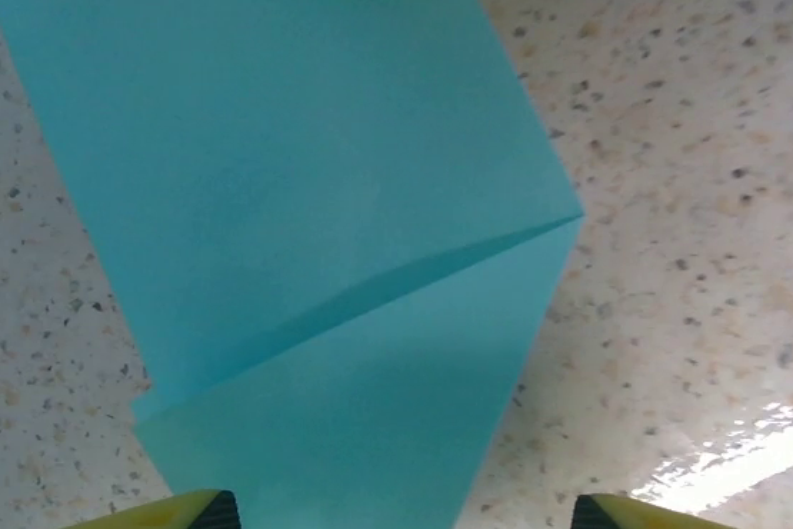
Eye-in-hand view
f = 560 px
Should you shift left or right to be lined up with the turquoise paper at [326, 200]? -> left
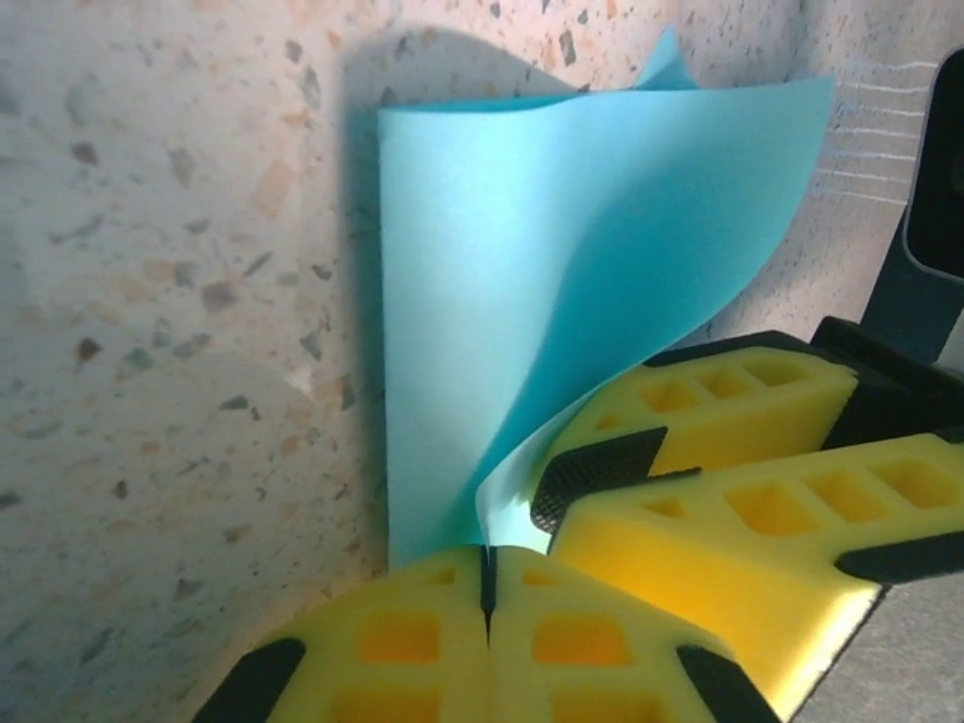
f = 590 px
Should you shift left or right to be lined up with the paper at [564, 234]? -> right
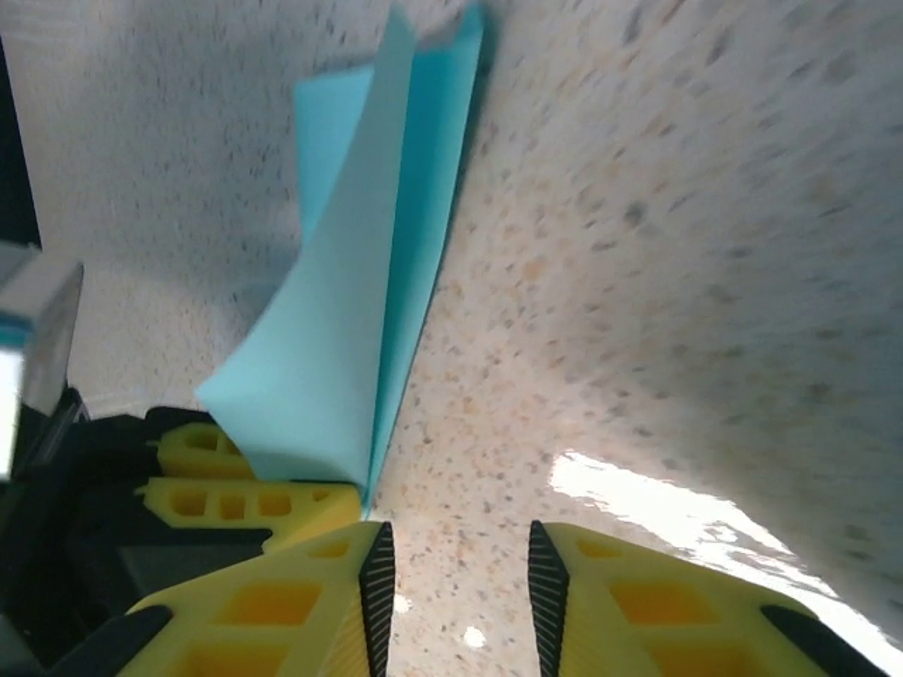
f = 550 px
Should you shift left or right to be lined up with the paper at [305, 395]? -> left
